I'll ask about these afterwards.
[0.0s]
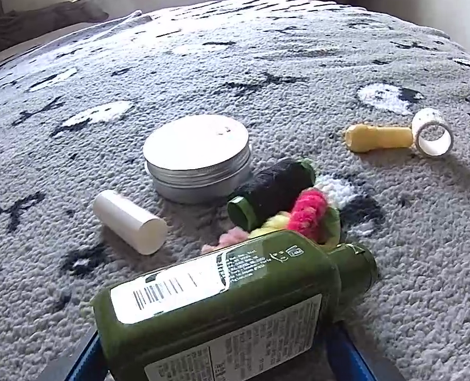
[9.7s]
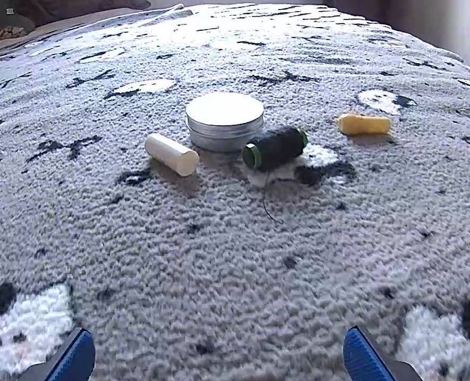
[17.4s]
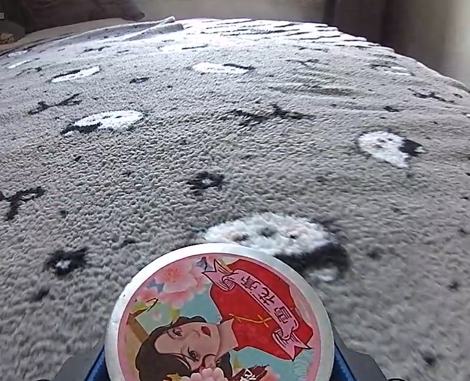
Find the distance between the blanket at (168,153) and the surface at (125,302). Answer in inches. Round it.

8

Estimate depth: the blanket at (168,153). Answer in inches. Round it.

11

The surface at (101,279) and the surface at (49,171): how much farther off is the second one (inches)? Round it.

4

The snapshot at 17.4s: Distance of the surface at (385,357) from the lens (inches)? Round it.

5

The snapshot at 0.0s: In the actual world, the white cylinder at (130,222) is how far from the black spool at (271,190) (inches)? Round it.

3

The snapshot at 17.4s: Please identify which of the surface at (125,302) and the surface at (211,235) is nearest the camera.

surface at (125,302)

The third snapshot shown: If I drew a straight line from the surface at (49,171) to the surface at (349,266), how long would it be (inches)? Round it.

10

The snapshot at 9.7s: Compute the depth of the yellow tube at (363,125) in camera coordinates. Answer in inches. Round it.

12

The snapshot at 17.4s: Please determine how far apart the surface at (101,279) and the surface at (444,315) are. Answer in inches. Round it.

8

